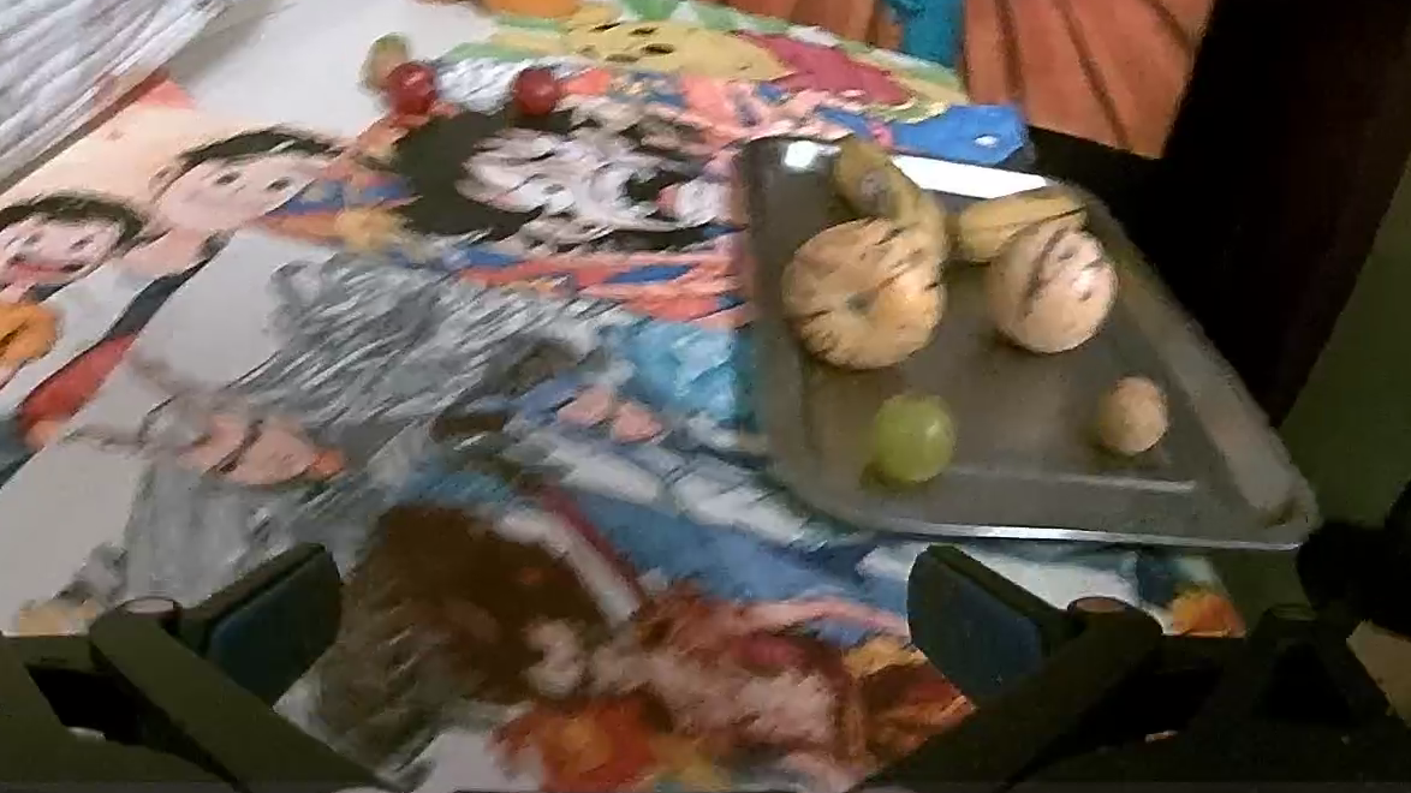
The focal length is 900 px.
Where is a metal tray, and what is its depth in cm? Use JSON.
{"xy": [1203, 465], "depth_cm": 27.5}
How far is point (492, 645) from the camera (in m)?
0.180
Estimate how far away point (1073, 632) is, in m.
0.088
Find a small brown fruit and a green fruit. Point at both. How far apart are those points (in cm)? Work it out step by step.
Small brown fruit: at (1129, 417), depth ≈ 26.6 cm
Green fruit: at (911, 437), depth ≈ 25.0 cm
Offset across the image ≈ 8.7 cm
Depth offset = 26.6 - 25.0 = 1.6 cm
Distance = √(offset across the image² + depth offset²) = √(8.7² + 1.6²) = 8.8 cm
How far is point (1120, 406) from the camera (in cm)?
26.9
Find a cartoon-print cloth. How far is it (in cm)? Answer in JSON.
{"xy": [254, 346], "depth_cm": 26.8}
